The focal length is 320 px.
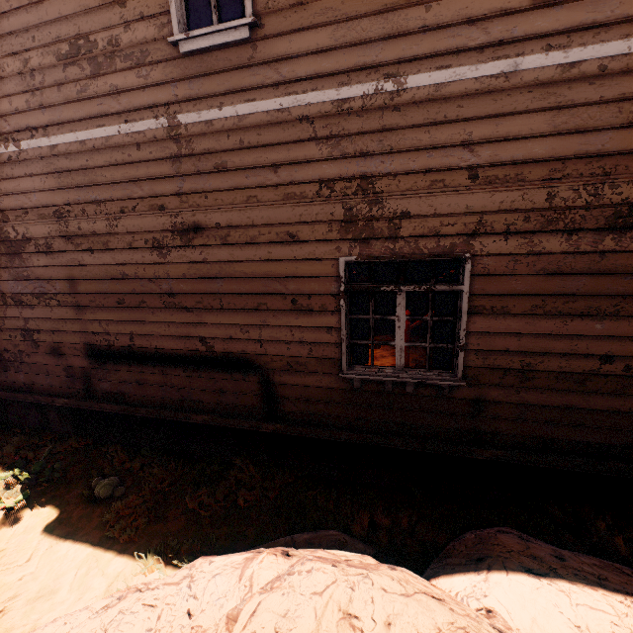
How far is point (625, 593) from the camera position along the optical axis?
8.04 ft

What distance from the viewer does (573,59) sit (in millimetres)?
2729

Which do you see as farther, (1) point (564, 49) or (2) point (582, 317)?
(2) point (582, 317)

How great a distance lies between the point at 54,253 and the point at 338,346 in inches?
180

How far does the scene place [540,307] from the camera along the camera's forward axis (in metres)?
3.33

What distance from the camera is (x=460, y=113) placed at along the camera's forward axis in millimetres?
3043

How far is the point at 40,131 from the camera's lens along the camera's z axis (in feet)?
14.1

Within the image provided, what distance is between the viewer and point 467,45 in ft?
9.48

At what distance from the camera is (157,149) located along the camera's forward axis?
3943 mm

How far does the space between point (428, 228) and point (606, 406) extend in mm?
2718

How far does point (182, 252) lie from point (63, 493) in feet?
13.6

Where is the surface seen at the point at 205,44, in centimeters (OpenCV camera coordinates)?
(-120, -294, 341)

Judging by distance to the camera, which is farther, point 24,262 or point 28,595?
point 24,262

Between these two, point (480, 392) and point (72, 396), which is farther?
point (72, 396)

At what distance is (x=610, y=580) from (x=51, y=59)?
314 inches

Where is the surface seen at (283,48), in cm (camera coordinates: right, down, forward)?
(-34, -277, 328)

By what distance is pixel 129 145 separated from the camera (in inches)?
159

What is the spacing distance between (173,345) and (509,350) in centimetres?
445

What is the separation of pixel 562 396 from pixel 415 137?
3213 millimetres

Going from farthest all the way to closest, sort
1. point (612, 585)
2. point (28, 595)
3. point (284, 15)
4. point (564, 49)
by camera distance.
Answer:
point (28, 595), point (284, 15), point (564, 49), point (612, 585)

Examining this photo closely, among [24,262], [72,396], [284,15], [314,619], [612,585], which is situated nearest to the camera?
[314,619]

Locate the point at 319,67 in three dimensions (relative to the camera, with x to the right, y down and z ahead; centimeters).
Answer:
(4, -255, 324)

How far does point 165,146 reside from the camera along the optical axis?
154 inches
